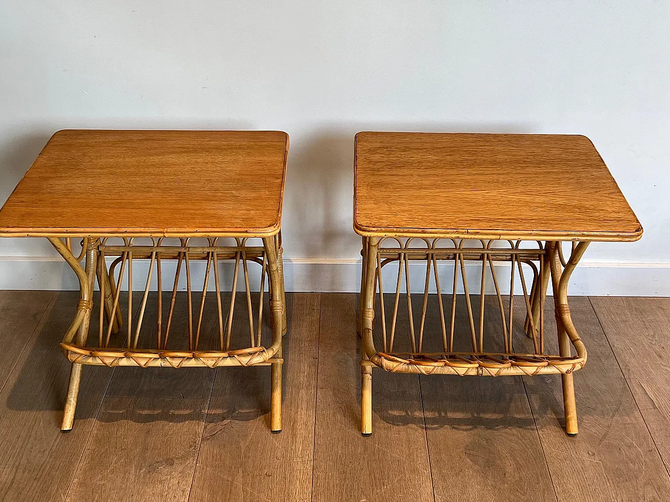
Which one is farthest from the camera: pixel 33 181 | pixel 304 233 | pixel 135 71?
pixel 304 233

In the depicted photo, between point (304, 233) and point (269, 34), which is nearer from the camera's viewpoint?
point (269, 34)

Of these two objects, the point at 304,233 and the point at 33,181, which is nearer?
the point at 33,181

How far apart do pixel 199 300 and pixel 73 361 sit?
0.67m

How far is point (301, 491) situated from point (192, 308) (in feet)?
2.65

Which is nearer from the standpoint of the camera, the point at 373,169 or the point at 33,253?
the point at 373,169

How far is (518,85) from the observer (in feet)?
5.71

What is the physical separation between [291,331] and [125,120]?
825 millimetres

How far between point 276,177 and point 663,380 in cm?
129

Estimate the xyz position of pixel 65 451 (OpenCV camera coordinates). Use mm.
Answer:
(-703, 524, 1598)

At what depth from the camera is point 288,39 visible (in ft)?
5.49

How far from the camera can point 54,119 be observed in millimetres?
1817

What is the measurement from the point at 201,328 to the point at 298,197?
0.53m

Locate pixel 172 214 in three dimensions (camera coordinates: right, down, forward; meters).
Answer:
(-0.35, -0.08, 1.33)

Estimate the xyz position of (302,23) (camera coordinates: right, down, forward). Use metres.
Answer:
(-0.09, -0.61, 1.65)

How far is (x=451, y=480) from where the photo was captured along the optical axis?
5.06 feet

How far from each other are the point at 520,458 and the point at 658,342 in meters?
0.70

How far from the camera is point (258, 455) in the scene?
1600mm

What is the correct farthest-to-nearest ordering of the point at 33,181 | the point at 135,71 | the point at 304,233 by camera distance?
1. the point at 304,233
2. the point at 135,71
3. the point at 33,181

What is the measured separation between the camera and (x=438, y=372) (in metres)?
1.46

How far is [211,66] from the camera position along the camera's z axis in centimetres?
172

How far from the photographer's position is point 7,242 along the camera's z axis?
6.81 ft

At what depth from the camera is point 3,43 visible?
1692 mm
